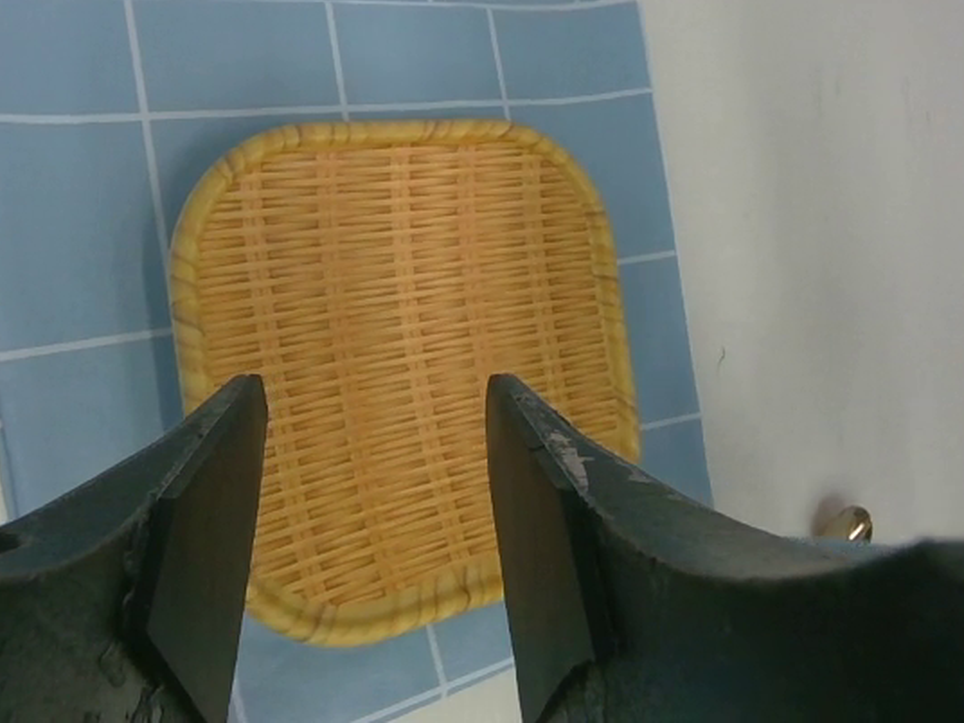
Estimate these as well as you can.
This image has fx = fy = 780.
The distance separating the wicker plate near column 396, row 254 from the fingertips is 18 cm.
